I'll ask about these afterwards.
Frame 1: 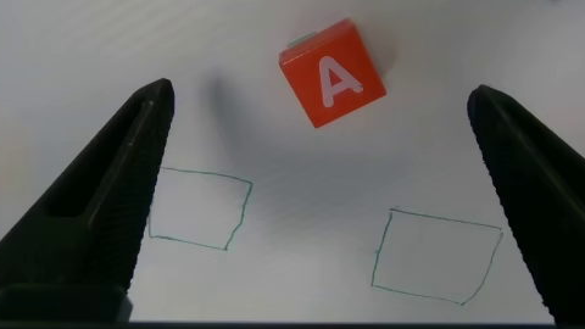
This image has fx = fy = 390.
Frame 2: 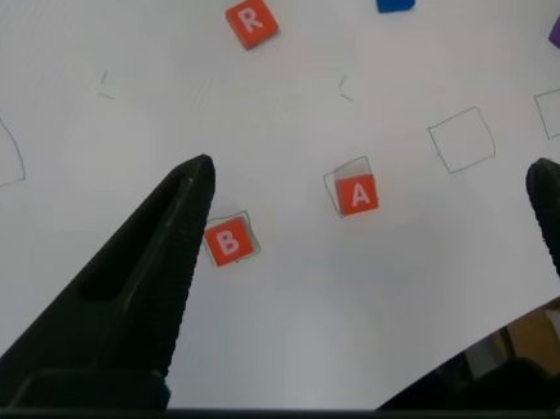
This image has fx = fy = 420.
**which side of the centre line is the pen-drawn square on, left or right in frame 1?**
right

